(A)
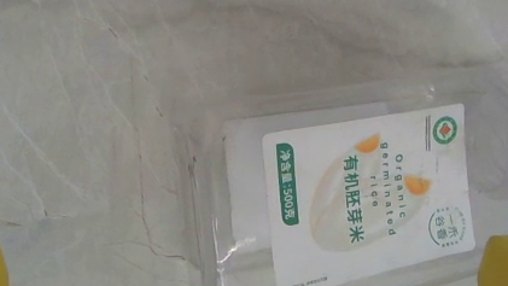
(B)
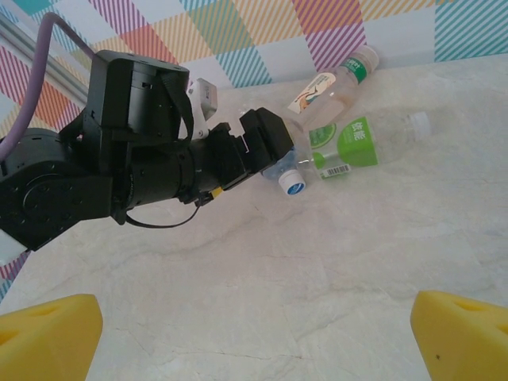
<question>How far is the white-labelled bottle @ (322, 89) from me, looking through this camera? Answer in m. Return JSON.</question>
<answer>{"estimate_m": 0.428}</answer>
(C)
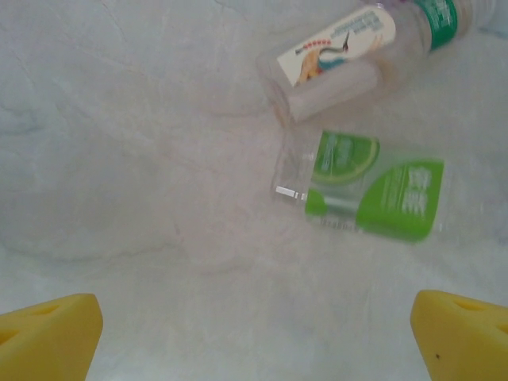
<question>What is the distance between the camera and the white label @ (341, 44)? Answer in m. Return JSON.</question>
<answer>{"estimate_m": 0.202}</answer>
